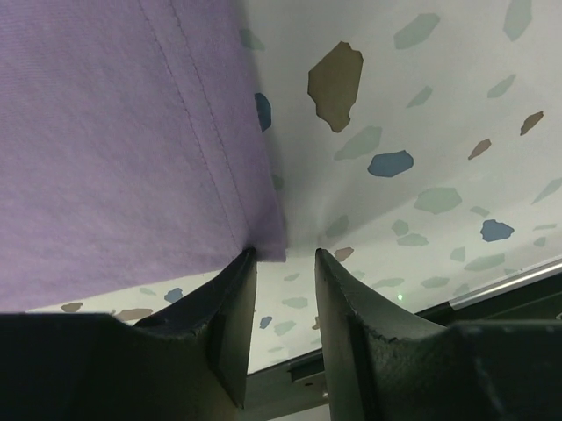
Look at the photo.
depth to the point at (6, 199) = 112 millimeters
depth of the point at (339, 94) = 98 millimeters
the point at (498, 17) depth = 86 millimeters
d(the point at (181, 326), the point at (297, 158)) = 65 millimeters
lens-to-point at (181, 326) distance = 70 millimeters
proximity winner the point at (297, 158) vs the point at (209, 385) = the point at (209, 385)
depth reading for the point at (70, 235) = 128 millimeters
